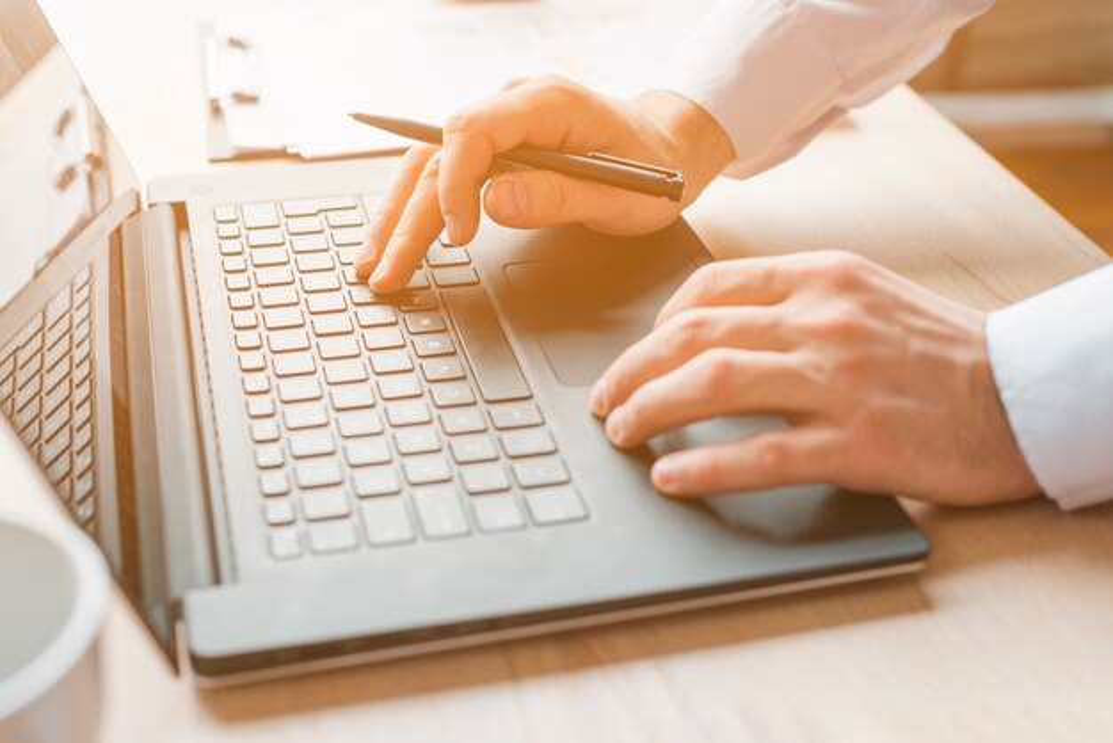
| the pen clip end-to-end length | 4.7 centimeters. |
